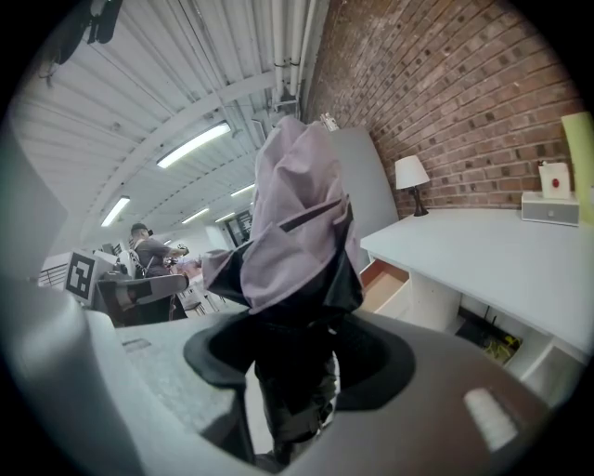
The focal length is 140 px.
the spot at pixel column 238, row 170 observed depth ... 3415 millimeters
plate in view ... no
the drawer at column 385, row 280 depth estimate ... 697 millimeters
